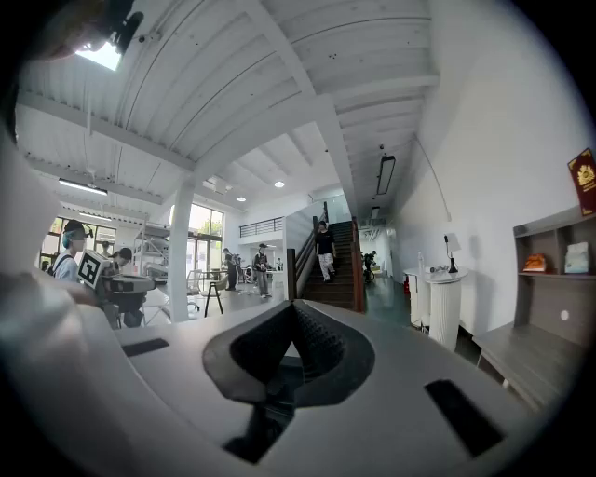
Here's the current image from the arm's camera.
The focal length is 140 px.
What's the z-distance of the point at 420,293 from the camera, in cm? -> about 135.3 cm
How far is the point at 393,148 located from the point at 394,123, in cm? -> about 52.5 cm
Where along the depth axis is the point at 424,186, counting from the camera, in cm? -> about 166.6 cm
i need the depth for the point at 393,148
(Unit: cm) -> about 179.2 cm
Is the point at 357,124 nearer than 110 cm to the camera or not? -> no
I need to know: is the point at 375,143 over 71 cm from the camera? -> yes
